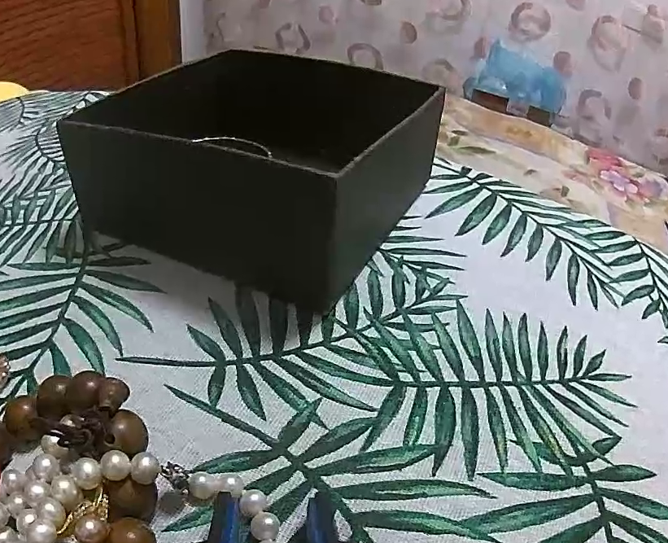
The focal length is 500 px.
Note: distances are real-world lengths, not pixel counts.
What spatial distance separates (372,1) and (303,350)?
204.7cm

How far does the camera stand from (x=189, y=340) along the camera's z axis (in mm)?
166

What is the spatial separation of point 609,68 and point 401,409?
2010 millimetres

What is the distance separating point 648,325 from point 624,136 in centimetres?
191.5

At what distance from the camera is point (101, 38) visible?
112.5cm

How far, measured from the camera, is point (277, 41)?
6.838 feet

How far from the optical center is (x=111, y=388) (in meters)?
0.116

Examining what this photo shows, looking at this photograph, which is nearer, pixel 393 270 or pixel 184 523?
pixel 184 523

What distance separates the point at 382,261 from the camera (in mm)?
210

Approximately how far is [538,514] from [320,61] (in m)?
0.230

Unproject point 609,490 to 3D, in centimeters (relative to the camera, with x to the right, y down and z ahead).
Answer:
(9.2, 6.4, 13.3)

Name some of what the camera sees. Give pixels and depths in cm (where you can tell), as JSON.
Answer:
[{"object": "wooden bead bracelet", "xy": [102, 426]}, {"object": "leaf-print cloth", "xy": [517, 409], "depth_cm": 15.5}]

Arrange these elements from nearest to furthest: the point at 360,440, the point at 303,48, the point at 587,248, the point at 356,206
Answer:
the point at 360,440
the point at 356,206
the point at 587,248
the point at 303,48

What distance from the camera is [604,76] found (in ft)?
5.414

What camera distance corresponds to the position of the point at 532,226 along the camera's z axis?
0.251 metres

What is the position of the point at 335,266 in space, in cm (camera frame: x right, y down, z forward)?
(0.1, -0.2, 16.8)

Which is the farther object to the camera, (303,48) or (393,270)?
(303,48)

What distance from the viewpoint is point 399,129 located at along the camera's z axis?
0.180 m
